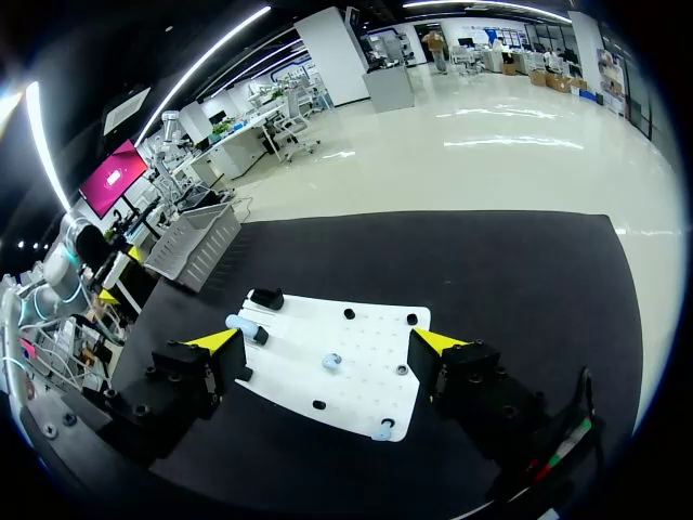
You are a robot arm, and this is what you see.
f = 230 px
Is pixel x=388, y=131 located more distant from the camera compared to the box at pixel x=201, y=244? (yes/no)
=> Yes.
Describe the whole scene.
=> A wide fisheye view shows a dark table surface with a white perforated board on it, between two dark grippers with yellow tips. Behind it is a bright office or lab with a shiny pale floor, desks, chairs and a person standing far off. A grey basket, a pink screen and robotic equipment are on the left.
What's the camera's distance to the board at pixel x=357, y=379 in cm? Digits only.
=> 23
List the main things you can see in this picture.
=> A white board with small black and pale blue pieces, a black mat, two dark grippers with yellow tips, a grey basket, a pink screen, desks, chairs and cardboard boxes.
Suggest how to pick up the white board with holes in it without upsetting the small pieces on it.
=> Grip its edges and keep it level.
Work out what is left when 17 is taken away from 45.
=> 28
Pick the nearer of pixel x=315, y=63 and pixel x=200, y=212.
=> pixel x=200, y=212
